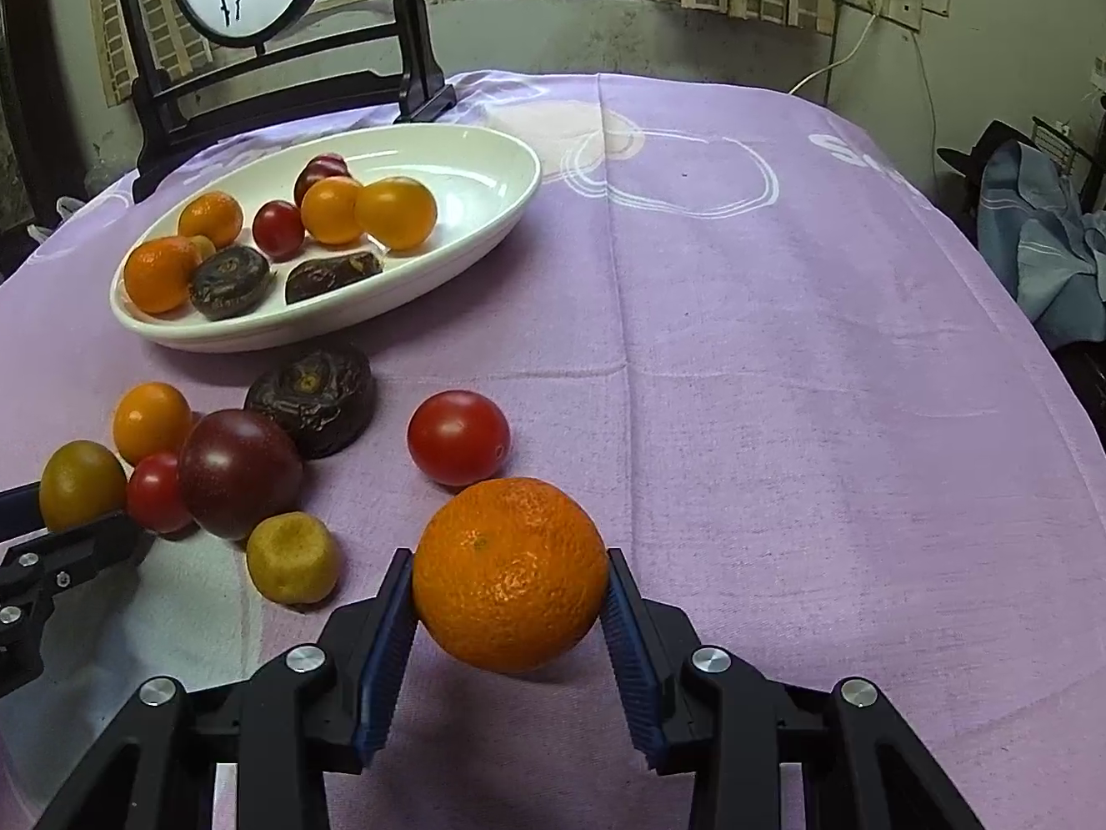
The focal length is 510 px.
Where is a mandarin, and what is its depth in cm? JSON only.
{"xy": [510, 574], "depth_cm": 9.5}
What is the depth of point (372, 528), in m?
0.154
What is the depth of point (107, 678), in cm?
11.8
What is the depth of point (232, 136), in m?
0.446
